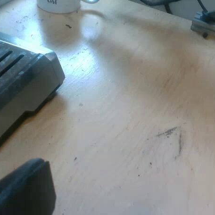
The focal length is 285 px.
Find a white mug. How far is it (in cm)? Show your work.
Pixel: (57, 0)
Edges: (37, 1), (98, 1)
Size in the image = 98 - 37 = 61 px
Physical size: about 11.3 cm
Depth = focal length * physical size / size in the image = 285 * 11.3 / 61 = 52.8 cm
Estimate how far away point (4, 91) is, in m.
0.295
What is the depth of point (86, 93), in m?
0.394
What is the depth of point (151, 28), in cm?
54.2
